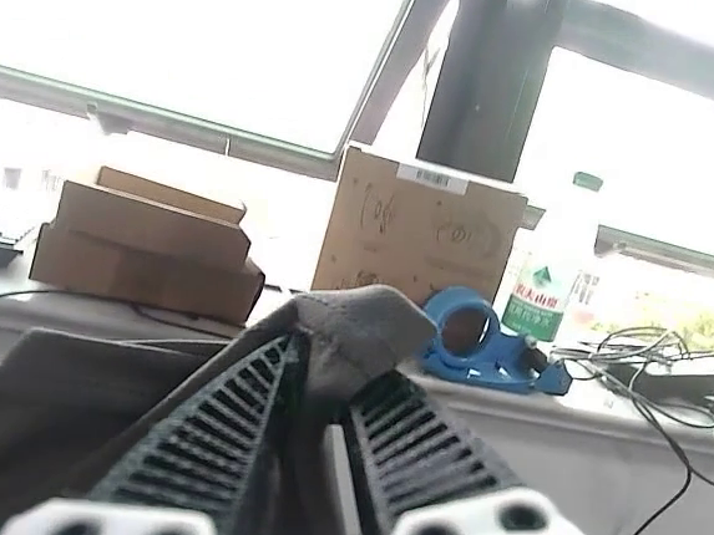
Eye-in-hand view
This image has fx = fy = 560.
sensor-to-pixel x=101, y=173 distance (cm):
54
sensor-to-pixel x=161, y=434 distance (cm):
9
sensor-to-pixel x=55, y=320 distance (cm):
46
